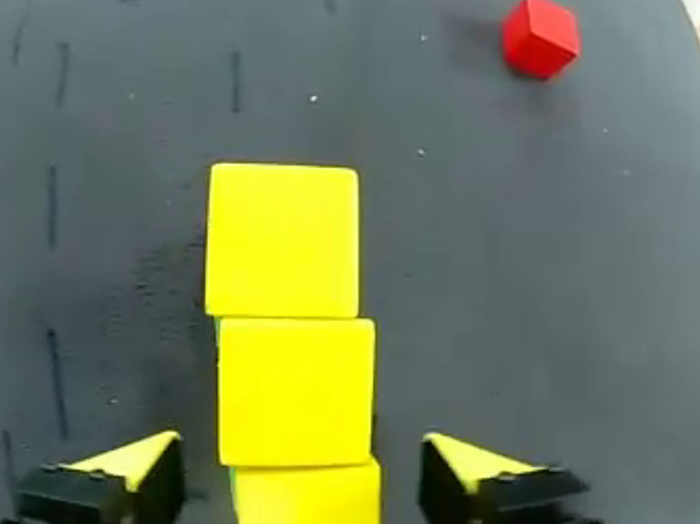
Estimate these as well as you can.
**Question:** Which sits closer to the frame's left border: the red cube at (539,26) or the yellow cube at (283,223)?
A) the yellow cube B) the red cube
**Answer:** A) the yellow cube

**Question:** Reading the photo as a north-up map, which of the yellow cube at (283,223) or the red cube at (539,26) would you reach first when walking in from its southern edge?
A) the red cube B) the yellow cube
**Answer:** B) the yellow cube

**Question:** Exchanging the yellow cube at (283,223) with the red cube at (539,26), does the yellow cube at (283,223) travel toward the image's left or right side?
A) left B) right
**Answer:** B) right

